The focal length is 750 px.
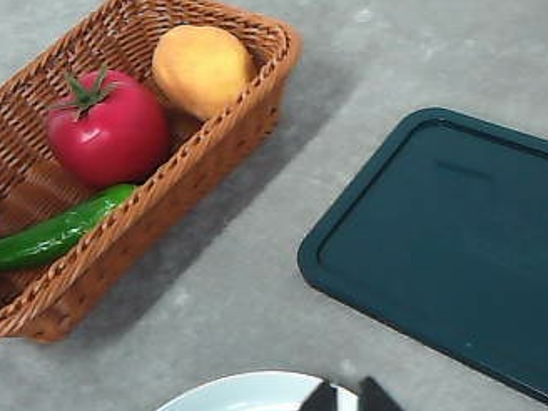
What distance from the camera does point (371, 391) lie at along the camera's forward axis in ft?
0.374

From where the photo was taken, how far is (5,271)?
503 mm

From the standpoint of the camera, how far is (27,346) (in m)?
0.490

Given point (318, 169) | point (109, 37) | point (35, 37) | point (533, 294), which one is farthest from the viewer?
point (35, 37)

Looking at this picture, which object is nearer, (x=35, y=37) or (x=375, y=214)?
(x=375, y=214)

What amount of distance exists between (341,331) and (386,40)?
0.261 m

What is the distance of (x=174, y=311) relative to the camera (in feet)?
1.560

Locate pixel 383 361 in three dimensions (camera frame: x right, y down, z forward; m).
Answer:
(0.060, 0.087, 0.411)

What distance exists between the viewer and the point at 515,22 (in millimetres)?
562

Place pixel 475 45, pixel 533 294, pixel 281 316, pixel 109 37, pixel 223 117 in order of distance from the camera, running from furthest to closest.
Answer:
pixel 109 37, pixel 475 45, pixel 223 117, pixel 281 316, pixel 533 294

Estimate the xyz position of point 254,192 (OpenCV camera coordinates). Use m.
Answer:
(-0.013, -0.009, 0.522)

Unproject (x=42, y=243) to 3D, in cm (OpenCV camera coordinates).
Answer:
(-14.4, 2.4, 49.0)

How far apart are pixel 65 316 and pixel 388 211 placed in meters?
0.208

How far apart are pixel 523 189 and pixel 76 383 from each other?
0.296 metres

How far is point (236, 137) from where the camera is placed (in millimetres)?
509

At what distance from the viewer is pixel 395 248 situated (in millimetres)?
455

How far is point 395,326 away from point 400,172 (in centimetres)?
11.8

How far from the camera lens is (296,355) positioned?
0.430m

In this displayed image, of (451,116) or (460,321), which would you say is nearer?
(460,321)

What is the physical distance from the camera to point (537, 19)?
556mm

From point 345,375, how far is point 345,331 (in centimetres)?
2.7

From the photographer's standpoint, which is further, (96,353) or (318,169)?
(318,169)

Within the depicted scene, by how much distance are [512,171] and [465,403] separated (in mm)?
159
